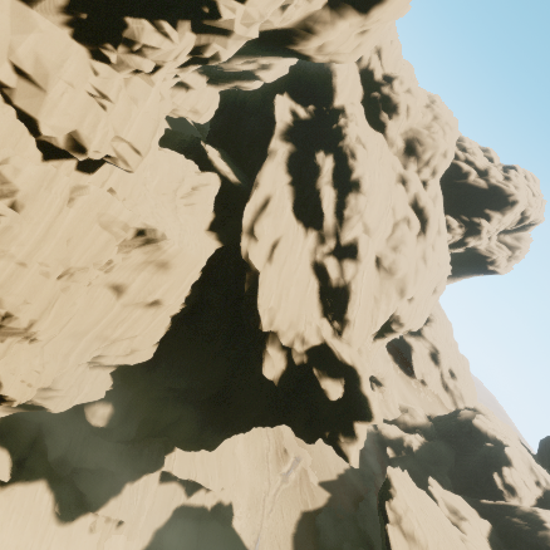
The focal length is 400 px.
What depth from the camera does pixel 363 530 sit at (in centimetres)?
5470

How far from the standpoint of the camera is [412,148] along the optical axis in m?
42.1

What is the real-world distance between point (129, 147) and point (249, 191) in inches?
625

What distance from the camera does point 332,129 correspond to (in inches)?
1436

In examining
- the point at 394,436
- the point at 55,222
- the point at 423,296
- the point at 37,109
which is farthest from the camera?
the point at 394,436

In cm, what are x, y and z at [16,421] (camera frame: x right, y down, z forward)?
(-1726, 968, 2804)

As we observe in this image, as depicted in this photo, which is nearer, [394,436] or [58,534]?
[58,534]

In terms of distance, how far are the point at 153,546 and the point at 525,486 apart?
177ft

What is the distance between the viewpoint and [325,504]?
55.1 m

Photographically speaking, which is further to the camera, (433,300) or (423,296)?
(433,300)

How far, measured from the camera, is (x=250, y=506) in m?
48.3

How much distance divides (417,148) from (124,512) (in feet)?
141

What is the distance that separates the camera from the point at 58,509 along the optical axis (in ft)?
93.8

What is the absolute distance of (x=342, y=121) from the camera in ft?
120

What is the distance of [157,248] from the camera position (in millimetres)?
21483

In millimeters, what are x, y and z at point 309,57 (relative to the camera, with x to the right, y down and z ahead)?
(2055, -12847, 22723)

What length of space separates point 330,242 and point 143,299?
54.4 feet

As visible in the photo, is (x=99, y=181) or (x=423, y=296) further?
(x=423, y=296)

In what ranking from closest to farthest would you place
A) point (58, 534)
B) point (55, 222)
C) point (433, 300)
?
1. point (55, 222)
2. point (58, 534)
3. point (433, 300)

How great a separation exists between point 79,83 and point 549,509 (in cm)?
7835

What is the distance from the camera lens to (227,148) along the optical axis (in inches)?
1460

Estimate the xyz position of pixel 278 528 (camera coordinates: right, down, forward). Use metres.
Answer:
(0.46, 29.22, 48.92)

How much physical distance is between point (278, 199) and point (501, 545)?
5099 cm
